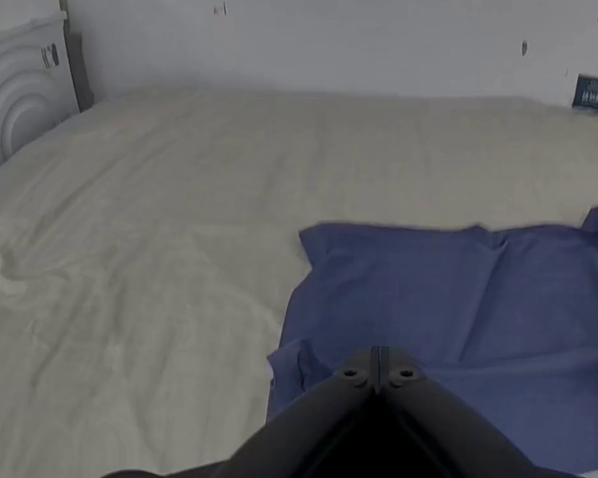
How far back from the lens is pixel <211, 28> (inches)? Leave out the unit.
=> 40.7
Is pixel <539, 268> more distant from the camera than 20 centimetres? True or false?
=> true
